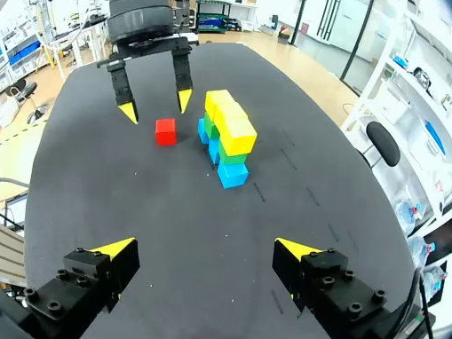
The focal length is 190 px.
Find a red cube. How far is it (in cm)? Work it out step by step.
Location: (166, 135)
Opposite edges: (166, 119), (166, 145)
Apparent span = 145 − 119 = 26 px
Actual span ≈ 4.1 cm
Depth = focal length × actual span / apparent span = 190 × 4.1 / 26 = 30.0 cm
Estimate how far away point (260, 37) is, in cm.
276.5
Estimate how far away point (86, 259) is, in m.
0.061
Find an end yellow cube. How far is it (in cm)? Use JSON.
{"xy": [229, 111], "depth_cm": 21.3}
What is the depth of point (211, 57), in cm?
49.9
